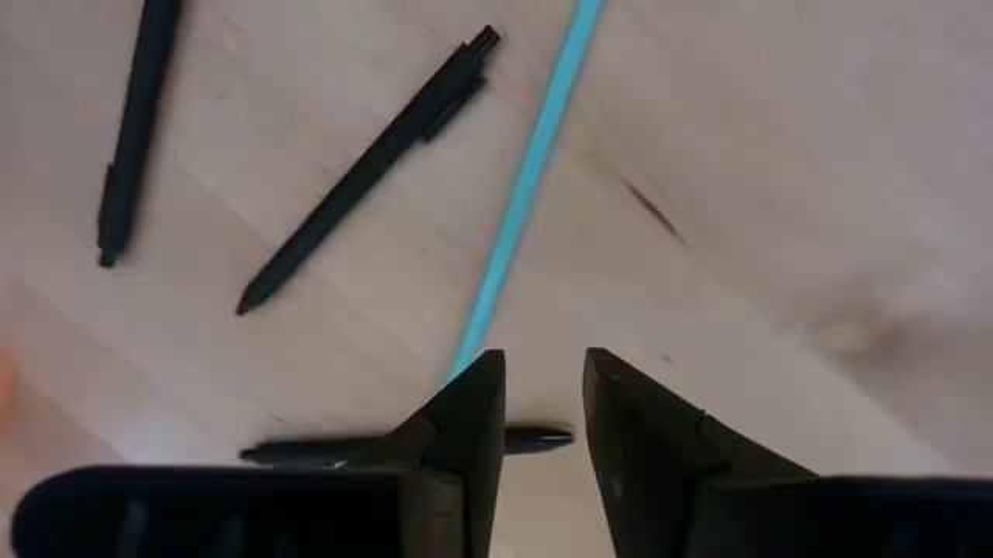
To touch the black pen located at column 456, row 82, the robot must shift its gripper 0.025 m left, 0.061 m up and 0.084 m forward.
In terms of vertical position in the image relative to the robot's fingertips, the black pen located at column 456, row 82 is further up.
